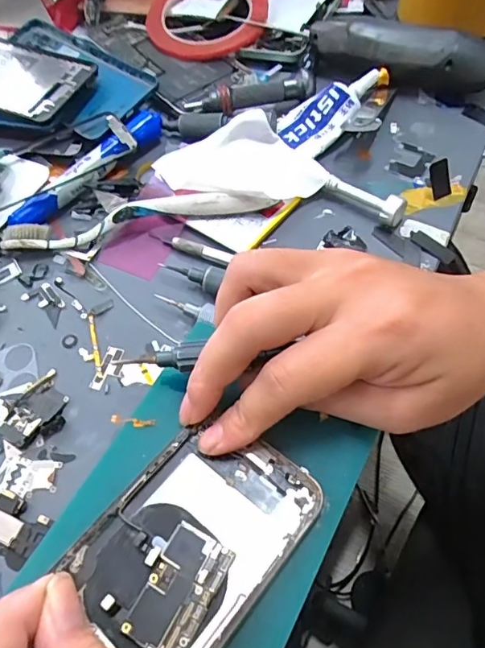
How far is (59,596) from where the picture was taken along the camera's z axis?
177mm

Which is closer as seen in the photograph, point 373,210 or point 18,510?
point 18,510

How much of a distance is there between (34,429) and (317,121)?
0.913 feet

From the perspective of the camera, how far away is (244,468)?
0.729 feet

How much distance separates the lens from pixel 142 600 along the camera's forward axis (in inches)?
7.62

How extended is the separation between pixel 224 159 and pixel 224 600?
0.908 ft

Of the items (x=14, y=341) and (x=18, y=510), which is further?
(x=14, y=341)

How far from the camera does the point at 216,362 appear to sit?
0.682 feet

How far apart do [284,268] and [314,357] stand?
0.047 meters

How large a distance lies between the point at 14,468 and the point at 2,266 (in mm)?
139

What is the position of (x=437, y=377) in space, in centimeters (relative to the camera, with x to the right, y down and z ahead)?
(7.9, 2.2, 20.1)

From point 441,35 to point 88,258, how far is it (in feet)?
0.971

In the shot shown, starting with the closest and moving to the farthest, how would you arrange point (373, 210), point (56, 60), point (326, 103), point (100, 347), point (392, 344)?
point (392, 344), point (100, 347), point (373, 210), point (326, 103), point (56, 60)

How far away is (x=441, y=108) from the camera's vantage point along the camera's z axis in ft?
1.225

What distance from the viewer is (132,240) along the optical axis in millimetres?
330

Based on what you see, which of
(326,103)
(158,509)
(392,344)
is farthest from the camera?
(326,103)

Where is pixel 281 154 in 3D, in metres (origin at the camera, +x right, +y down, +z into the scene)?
(0.028, -0.121, 0.353)

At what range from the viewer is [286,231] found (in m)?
0.319

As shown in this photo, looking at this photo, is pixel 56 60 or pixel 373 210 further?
pixel 56 60

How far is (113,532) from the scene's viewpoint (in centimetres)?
21.0

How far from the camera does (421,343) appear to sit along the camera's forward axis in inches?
7.67

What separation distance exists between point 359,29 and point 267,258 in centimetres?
26.5

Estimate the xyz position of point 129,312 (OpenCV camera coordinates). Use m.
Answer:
(-0.067, -0.007, 0.293)
